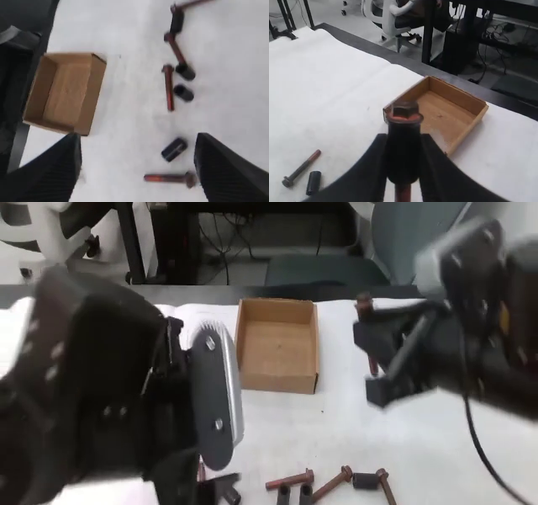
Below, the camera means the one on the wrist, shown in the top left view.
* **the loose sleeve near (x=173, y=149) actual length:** 38 mm
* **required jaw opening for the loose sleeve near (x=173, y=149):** 17 mm
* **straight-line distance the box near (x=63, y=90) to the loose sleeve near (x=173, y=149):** 274 mm
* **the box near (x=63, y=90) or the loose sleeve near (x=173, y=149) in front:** the loose sleeve
